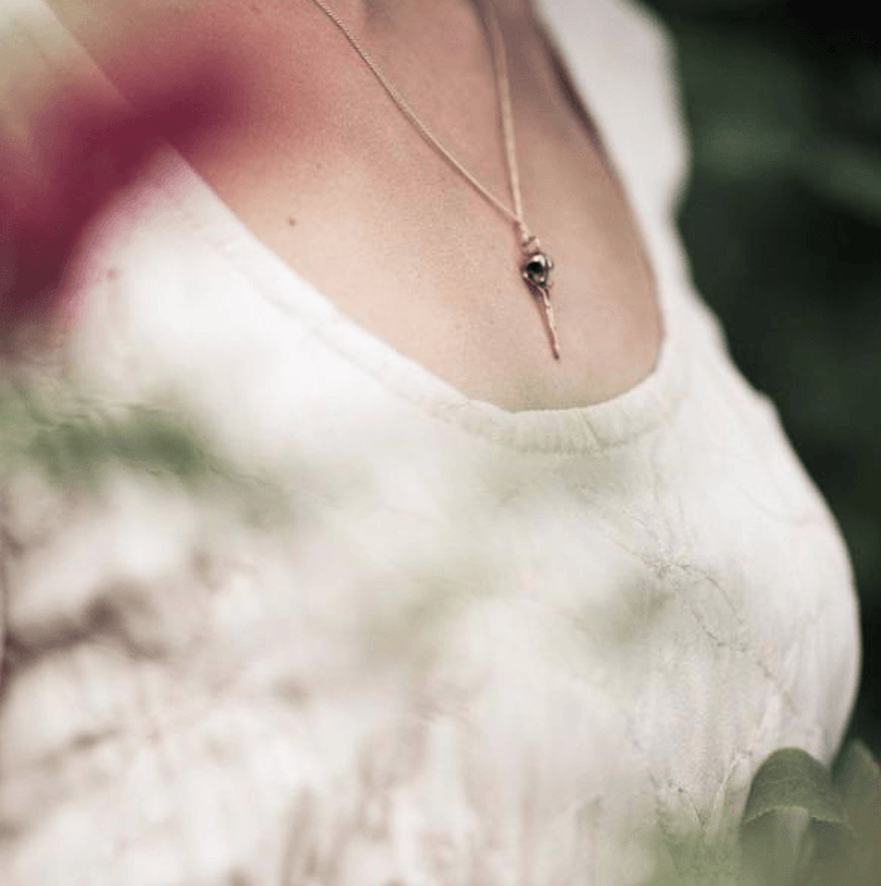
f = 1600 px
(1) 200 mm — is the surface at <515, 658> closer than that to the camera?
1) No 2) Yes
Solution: 1
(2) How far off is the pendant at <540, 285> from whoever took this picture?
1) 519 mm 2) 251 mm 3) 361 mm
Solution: 1
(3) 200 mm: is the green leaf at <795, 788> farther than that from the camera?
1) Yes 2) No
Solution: 1
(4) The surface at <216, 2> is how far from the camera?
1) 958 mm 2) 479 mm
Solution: 2
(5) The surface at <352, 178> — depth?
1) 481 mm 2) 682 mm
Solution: 1
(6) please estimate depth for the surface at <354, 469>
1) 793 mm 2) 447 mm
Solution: 2
